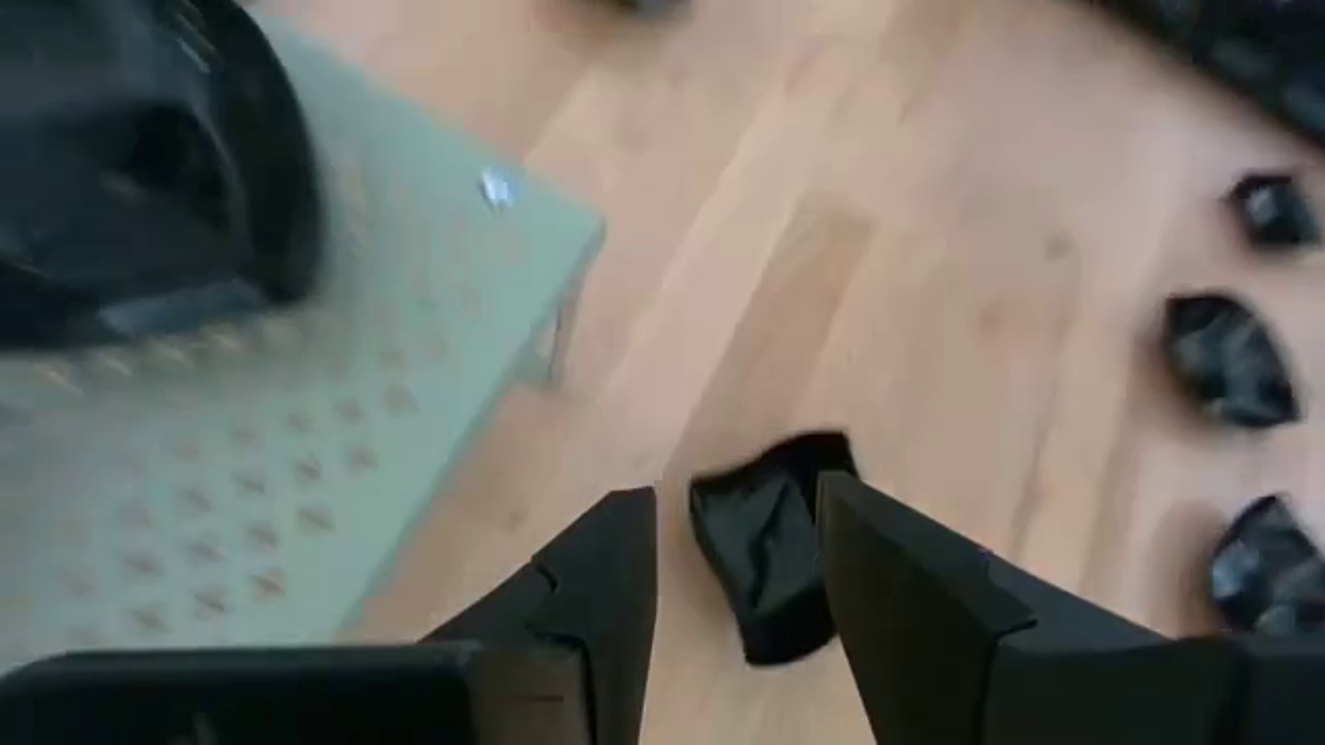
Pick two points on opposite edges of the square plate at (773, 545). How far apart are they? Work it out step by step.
Physical size ~ 8.7 cm
Edges: (758, 458), (832, 635)
Apparent size = sqrt((832 - 758)**2 + (635 - 458)**2) = 192 px
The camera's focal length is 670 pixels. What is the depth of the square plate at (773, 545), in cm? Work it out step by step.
Depth = focal length * physical size / apparent size = 670 * 8.7 / 192 = 30.4 cm
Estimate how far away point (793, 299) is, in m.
0.369
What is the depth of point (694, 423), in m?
0.335
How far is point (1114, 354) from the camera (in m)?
0.416
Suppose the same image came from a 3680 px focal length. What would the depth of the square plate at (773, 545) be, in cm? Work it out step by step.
Depth = focal length * physical size / apparent size = 3680 * 8.7 / 192 = 166.7 cm
